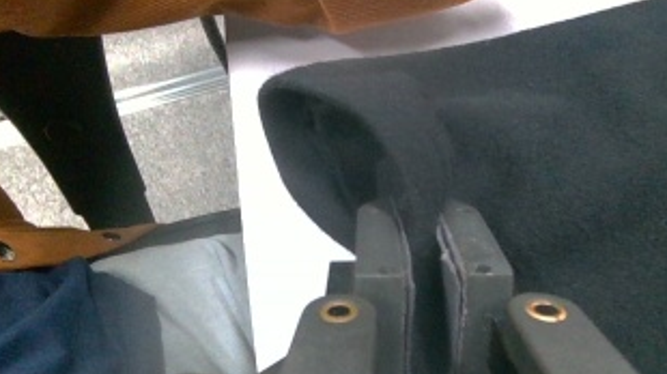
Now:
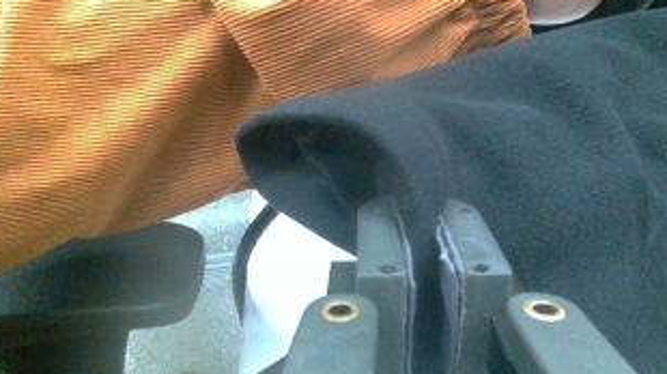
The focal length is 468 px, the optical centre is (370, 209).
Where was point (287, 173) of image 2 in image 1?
moved
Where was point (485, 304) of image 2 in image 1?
moved
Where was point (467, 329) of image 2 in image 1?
moved
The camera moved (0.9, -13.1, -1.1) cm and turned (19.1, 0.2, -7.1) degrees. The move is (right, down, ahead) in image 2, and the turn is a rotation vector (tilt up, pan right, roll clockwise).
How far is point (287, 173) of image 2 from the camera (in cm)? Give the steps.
Same point in image 1: it moved, so can't triangulate
Depth by eye: about 14.9 cm
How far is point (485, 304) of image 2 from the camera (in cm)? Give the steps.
Same point in image 1: it moved, so can't triangulate
Depth by eye: about 7.9 cm
